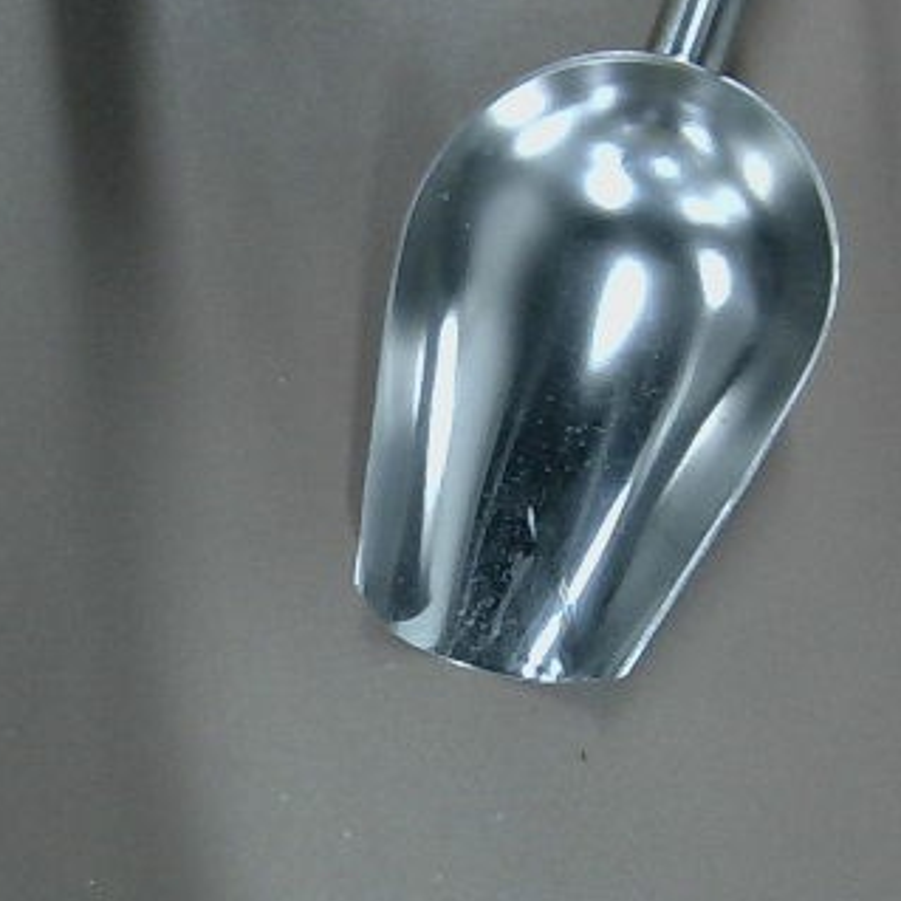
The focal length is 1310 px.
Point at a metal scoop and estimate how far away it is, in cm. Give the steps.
Pixel: (608, 309)
Edge pixels: (404, 230), (825, 316)
Size in the image = sqrt((825 - 404)^2 + (316 - 230)^2) = 430 px
True size ≈ 9.8 cm
Depth = focal length * true size / size in the image = 1310 * 9.8 / 430 = 29.9 cm
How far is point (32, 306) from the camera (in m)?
0.327
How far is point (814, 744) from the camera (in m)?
0.336
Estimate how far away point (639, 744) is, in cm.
33.6
